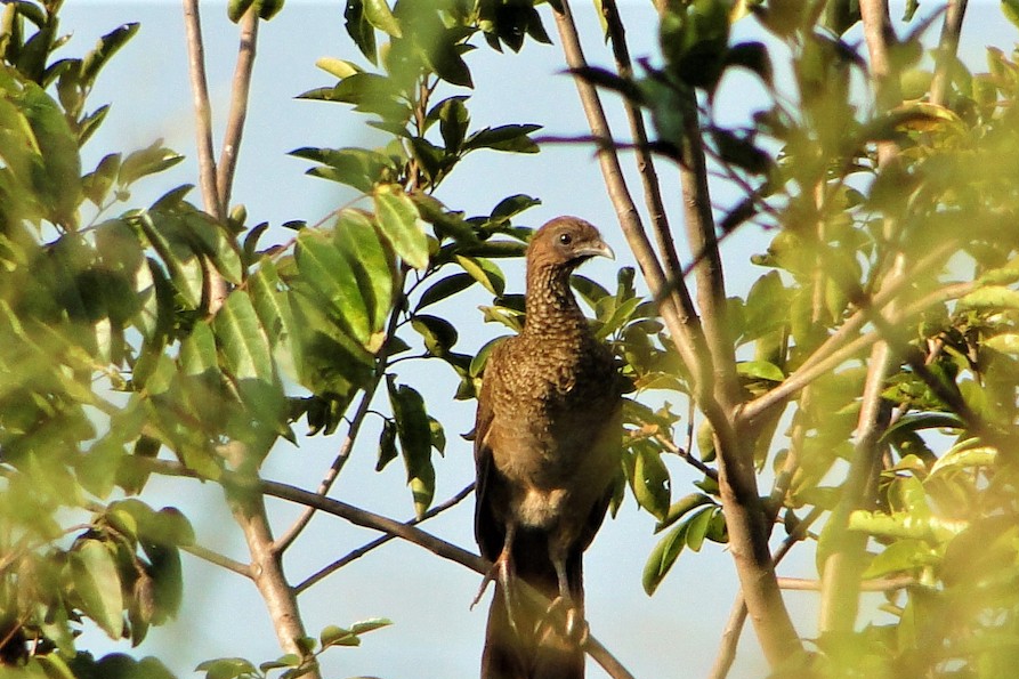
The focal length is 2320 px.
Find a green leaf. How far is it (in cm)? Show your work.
Position in the image: (413, 443)
Edge pixels: (403, 384), (426, 511)
Size in pixels = sqrt((426 - 403)^2 + (511 - 384)^2) = 129 px
Actual size ≈ 11.4 cm
Depth = focal length * actual size / size in pixels = 2320 * 11.4 / 129 = 205.0 cm
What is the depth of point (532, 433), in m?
2.464
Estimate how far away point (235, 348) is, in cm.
157.9
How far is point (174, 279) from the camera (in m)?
1.631
